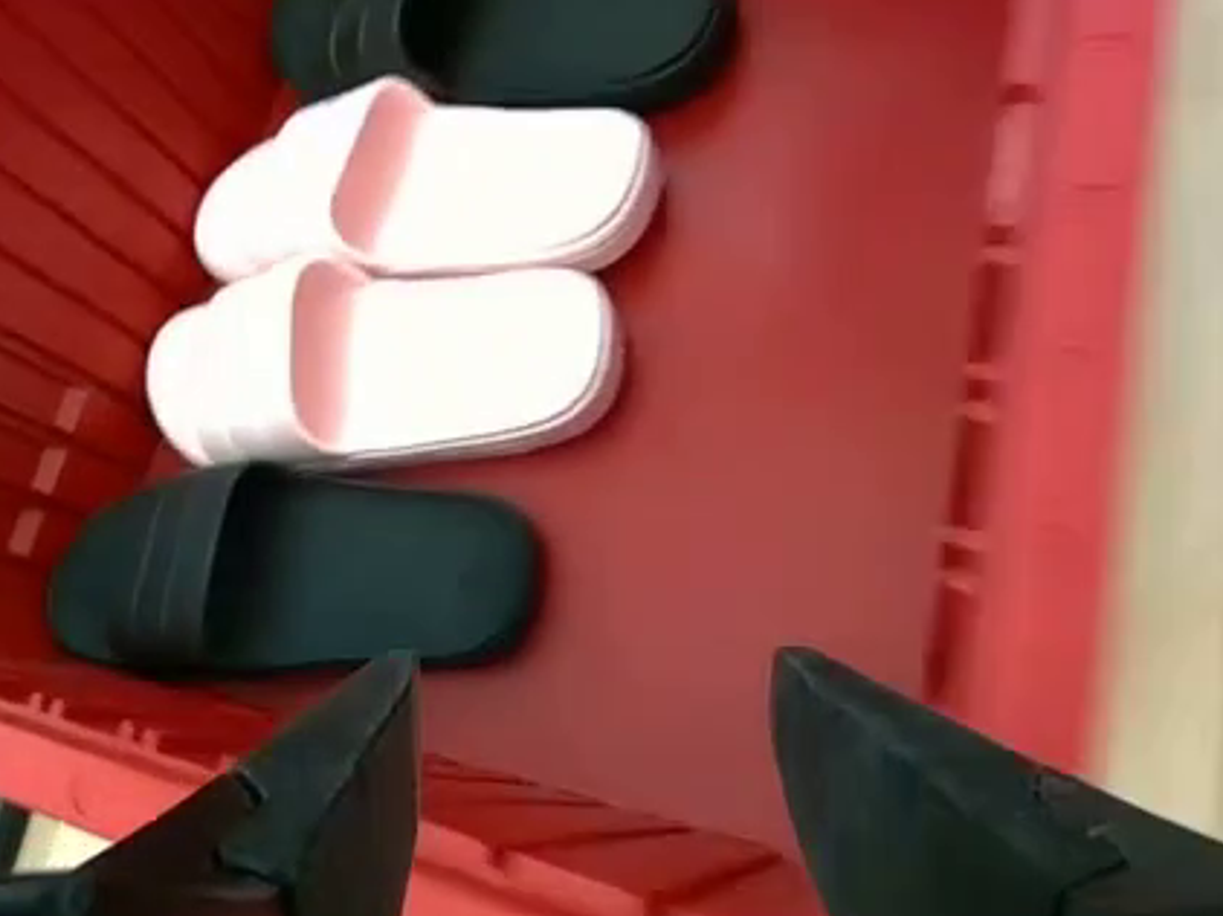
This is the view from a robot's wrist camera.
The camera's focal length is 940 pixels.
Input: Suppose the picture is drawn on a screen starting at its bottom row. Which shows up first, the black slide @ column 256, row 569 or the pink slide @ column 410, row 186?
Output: the black slide
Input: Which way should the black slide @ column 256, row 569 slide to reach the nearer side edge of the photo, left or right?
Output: left
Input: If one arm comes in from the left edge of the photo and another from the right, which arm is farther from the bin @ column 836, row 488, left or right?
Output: left
